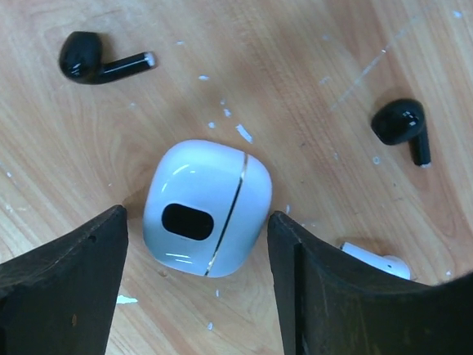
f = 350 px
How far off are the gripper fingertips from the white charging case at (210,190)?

29 millimetres

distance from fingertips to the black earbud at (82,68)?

72 millimetres

